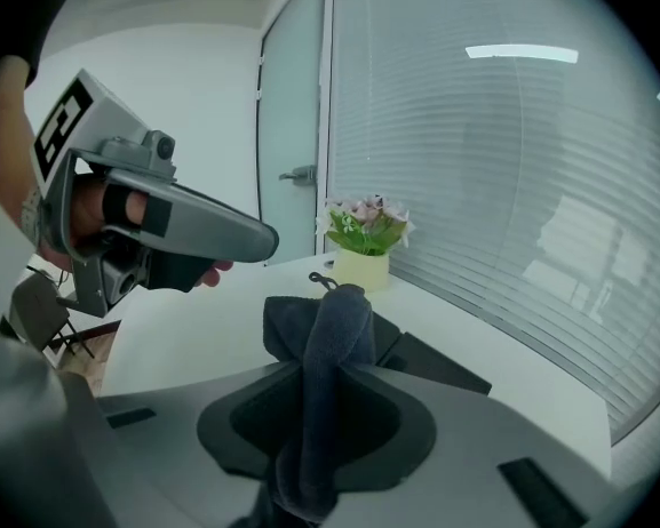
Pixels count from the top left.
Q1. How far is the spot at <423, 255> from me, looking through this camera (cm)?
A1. 38.7

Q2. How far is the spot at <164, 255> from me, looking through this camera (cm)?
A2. 9.6

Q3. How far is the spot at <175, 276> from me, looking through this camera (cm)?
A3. 10.6

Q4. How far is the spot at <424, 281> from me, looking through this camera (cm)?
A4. 39.3

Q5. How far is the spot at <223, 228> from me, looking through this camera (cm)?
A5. 8.0

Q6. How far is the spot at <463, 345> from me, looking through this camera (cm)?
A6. 22.5

